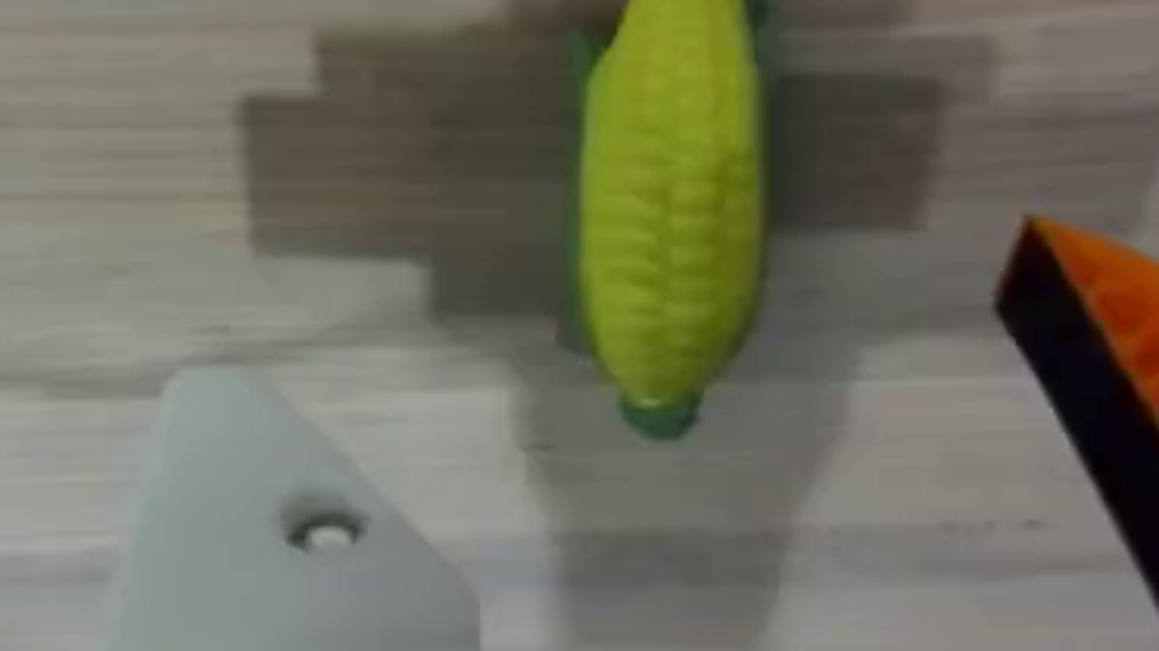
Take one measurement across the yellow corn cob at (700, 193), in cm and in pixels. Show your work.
Real size ≈ 3.3 cm
Opposite edges: (580, 189), (767, 196)
Size in the image = √((767 - 580)² + (196 - 189)²) = 187 px
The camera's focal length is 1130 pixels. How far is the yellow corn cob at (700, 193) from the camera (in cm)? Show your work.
Distance = focal length · real size / size in the image = 1130 · 3.3 / 187 = 19.9 cm
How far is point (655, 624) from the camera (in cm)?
27.1
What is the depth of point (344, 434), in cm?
24.6
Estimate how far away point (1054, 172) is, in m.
0.224
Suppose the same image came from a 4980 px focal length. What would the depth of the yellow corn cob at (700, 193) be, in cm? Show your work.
Distance = focal length · real size / size in the image = 4980 · 3.3 / 187 = 87.9 cm
